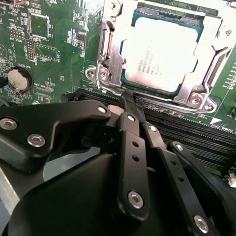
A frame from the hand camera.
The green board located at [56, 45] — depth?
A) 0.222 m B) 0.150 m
B) 0.150 m
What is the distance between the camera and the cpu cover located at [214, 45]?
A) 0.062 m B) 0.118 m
B) 0.118 m
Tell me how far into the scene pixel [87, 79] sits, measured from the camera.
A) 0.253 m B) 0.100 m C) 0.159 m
C) 0.159 m
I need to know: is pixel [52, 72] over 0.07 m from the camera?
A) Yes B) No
A) Yes
